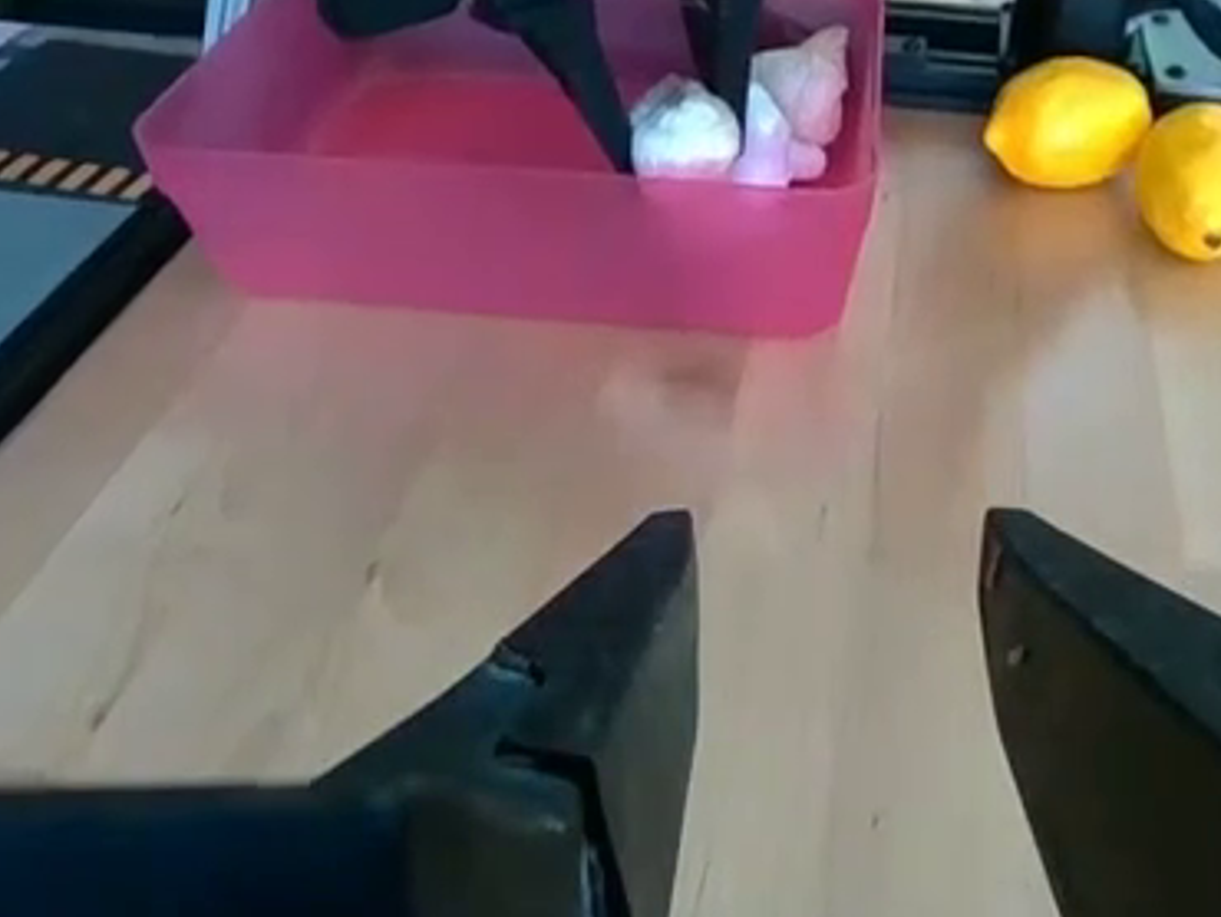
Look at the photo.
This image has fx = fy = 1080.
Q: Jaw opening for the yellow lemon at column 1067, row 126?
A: My estimate is 6.5 centimetres.
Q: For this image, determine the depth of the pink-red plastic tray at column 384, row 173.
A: Roughly 35.0 centimetres from the viewpoint.
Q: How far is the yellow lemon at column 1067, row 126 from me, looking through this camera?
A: Around 42.9 centimetres.
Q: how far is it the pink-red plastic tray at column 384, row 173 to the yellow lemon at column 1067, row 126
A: Roughly 26.2 centimetres in a straight line.
